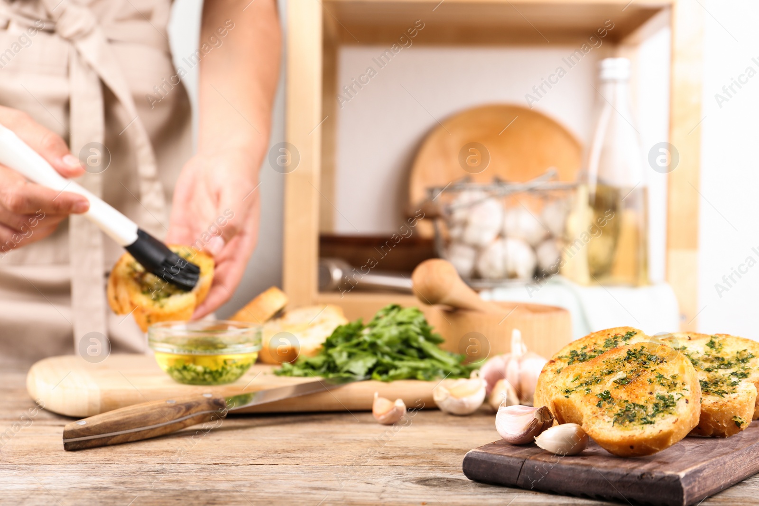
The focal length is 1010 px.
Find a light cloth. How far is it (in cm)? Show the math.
Location: (601, 305)
Opposite edges: (480, 293), (679, 314)
Size in pixels = sqrt((679 - 480)^2 + (314 - 293)^2) = 200 px
Real size ≈ 19.0 cm
Distance from the camera = focal length * real size / size in pixels = 1010 * 19.0 / 200 = 96.0 cm
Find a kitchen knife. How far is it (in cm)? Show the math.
Location: (177, 414)
Opposite edges: (63, 437), (364, 378)
Size in pixels = sqrt((364 - 63)^2 + (437 - 378)^2) = 307 px
Real size ≈ 21.5 cm
Distance from the camera = focal length * real size / size in pixels = 1010 * 21.5 / 307 = 70.7 cm
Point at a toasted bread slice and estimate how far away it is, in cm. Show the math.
Location: (629, 398)
Opposite edges: (549, 398), (699, 398)
Size in pixels = 699 - 549 = 150 px
Real size ≈ 9.4 cm
Distance from the camera = focal length * real size / size in pixels = 1010 * 9.4 / 150 = 63.3 cm
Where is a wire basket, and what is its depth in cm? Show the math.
Location: (502, 228)
Opposite edges: (435, 236), (565, 221)
Size in pixels = sqrt((565 - 435)^2 + (236 - 221)^2) = 131 px
Real size ≈ 12.8 cm
Distance from the camera = focal length * real size / size in pixels = 1010 * 12.8 / 131 = 98.7 cm
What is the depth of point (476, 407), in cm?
77.5
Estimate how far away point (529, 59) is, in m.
1.162
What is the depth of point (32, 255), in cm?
98.6
